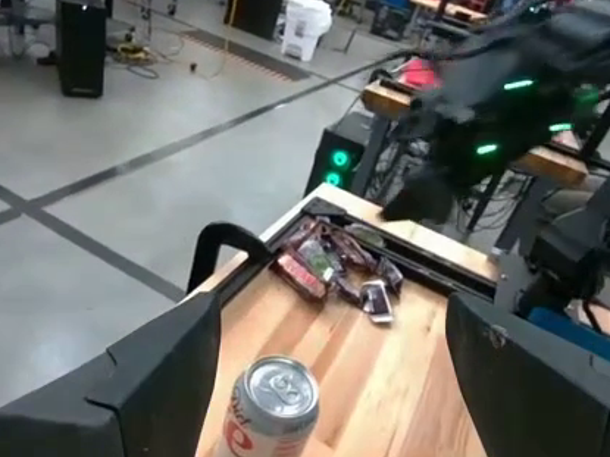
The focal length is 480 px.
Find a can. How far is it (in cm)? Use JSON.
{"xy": [271, 416], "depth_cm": 32.0}
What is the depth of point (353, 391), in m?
0.513
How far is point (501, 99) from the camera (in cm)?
37.6
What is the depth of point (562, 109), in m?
0.405
